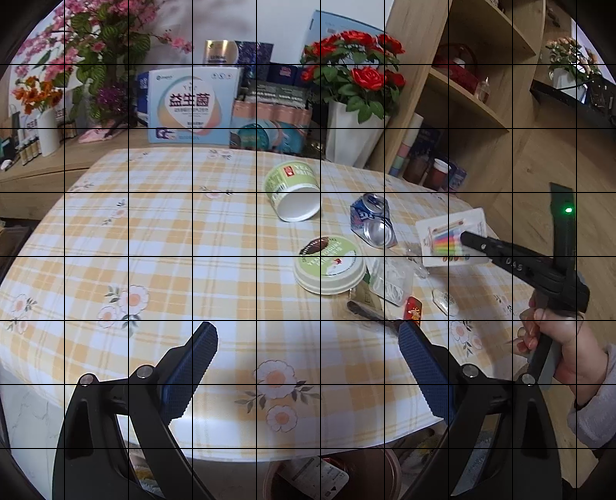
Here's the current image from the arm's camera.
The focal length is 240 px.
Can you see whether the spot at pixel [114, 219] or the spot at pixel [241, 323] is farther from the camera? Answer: spot at pixel [114, 219]
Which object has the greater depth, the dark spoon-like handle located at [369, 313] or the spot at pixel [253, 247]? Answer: spot at pixel [253, 247]
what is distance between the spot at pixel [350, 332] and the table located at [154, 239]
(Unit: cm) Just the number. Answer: 27.6
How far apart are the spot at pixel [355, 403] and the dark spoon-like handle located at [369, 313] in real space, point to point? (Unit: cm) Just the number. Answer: 9.8
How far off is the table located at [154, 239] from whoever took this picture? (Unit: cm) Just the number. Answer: 27.1
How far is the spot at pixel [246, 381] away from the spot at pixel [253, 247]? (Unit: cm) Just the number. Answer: 17.2
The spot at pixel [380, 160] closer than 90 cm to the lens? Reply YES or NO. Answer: YES
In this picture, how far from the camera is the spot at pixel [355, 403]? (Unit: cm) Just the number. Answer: 19.1
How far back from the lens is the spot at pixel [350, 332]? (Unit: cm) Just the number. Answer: 24.9
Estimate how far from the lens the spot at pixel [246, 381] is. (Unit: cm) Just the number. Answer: 18.6
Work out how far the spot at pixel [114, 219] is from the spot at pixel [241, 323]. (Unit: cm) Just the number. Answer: 26.5
